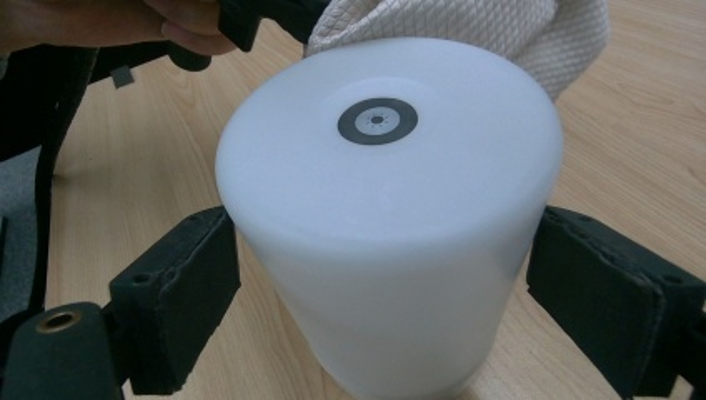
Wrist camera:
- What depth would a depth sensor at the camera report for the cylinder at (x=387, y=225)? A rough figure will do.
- About 0.06 meters
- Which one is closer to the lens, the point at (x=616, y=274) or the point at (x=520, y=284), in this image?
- The point at (x=616, y=274)
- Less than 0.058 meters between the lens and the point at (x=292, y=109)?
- No
